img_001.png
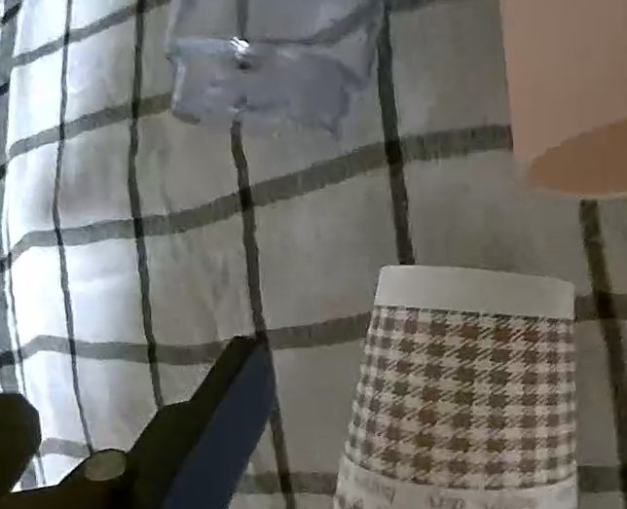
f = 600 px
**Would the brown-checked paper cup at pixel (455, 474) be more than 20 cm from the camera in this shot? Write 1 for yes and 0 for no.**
0

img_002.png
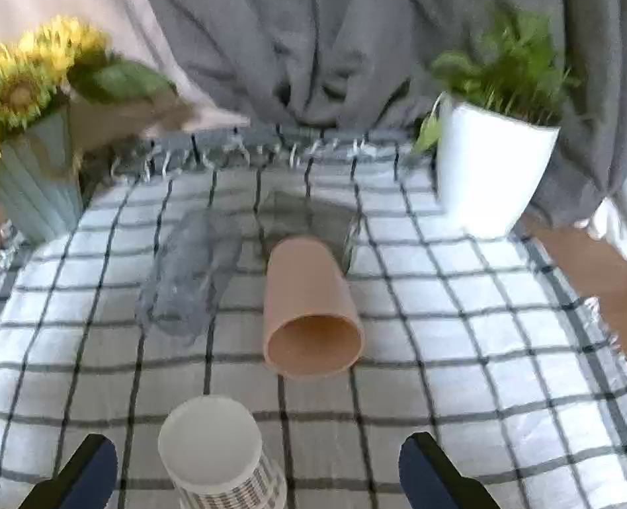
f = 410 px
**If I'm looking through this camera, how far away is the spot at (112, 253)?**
Looks like 42.1 cm.

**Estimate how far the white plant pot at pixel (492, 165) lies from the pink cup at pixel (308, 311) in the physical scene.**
My estimate is 27.1 cm.

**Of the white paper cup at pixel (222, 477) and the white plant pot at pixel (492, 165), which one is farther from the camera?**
I'd go with the white plant pot.

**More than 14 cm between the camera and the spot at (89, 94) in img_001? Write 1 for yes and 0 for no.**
1

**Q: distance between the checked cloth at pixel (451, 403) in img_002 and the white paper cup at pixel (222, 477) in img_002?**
About 20.1 cm, straight-line.

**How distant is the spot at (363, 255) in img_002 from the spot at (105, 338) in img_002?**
It's about 27.0 cm.

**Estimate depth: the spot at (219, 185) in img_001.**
22.9 cm, roughly.

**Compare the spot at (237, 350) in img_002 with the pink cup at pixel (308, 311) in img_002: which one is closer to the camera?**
The pink cup at pixel (308, 311) in img_002 is closer to the camera.

